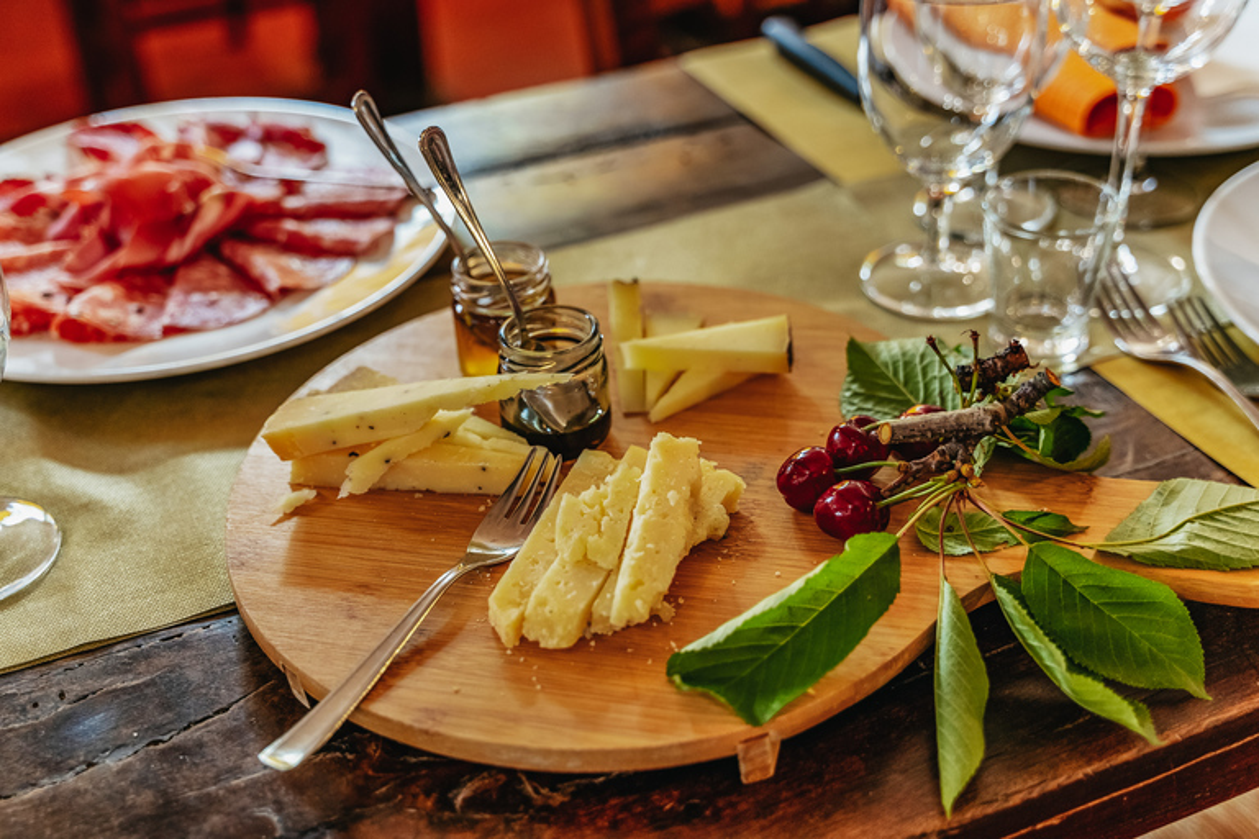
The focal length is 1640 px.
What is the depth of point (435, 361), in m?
0.697
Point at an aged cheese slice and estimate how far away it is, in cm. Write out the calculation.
Pixel: (384, 410)
Endpoints: (263, 436), (564, 374)
Size in pixels = sqrt((564 - 263)^2 + (436 - 374)^2) = 307 px
Physical size ≈ 11.5 cm
Distance = focal length * physical size / size in pixels = 1640 * 11.5 / 307 = 61.4 cm
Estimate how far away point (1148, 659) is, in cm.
53.4
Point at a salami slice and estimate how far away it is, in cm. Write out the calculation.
Pixel: (325, 233)
Endpoints: (245, 231), (392, 235)
Size in pixels = sqrt((392 - 245)^2 + (235 - 231)^2) = 147 px
Physical size ≈ 7.1 cm
Distance = focal length * physical size / size in pixels = 1640 * 7.1 / 147 = 79.2 cm
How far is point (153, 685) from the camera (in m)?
0.573
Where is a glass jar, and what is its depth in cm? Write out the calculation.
Pixel: (566, 400)
Endpoints: (545, 307), (571, 458)
Size in pixels = sqrt((571 - 545)^2 + (458 - 307)^2) = 153 px
Physical size ≈ 5.9 cm
Distance = focal length * physical size / size in pixels = 1640 * 5.9 / 153 = 63.2 cm
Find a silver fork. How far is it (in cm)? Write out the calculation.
Pixel: (376, 662)
Endpoints: (274, 767), (559, 459)
Size in pixels = sqrt((559 - 274)^2 + (767 - 459)^2) = 420 px
Physical size ≈ 15.0 cm
Distance = focal length * physical size / size in pixels = 1640 * 15.0 / 420 = 58.6 cm
